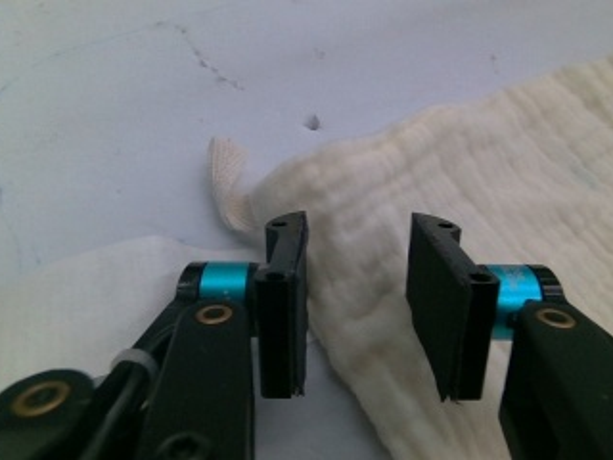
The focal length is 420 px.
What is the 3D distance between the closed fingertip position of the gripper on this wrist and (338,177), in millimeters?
26

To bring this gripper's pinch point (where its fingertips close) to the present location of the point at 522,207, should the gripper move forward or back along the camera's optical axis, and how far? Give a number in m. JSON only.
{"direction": "forward", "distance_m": 0.019}

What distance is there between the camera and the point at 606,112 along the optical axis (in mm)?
158

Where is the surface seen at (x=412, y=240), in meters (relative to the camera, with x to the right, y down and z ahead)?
(0.024, 0.002, 0.093)

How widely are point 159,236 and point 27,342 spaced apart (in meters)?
0.039

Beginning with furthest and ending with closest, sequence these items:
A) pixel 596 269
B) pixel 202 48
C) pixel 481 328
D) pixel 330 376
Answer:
pixel 202 48 > pixel 596 269 > pixel 330 376 > pixel 481 328

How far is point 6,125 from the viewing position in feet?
0.414

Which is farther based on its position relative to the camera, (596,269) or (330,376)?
(596,269)

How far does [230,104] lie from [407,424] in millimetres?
109

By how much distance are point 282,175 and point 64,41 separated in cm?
9.2

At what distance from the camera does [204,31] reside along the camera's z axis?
6.03 inches

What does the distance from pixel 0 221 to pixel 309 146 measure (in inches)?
3.49

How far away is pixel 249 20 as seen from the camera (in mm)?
159

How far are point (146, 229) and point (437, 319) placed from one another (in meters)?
0.080

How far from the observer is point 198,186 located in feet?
0.404

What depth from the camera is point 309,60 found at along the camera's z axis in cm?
15.2

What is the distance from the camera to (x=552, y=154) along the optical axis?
5.69 inches

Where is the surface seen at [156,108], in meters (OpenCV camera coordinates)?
(-0.048, -0.039, 0.135)

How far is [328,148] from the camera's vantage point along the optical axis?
0.129m

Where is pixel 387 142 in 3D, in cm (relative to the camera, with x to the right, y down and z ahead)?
(2.7, -2.9, 13.8)

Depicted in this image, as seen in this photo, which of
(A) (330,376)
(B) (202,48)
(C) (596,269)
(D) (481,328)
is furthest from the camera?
(B) (202,48)

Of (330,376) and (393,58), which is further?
(393,58)

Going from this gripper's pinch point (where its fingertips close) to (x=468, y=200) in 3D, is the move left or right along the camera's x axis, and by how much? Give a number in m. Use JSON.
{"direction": "right", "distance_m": 0.039}

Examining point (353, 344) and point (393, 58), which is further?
point (393, 58)

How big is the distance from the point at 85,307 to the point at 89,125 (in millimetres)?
58

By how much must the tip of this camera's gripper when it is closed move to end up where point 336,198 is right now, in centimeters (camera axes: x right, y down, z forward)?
(-0.4, -1.7, 0.8)

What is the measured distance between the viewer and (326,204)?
4.61 inches
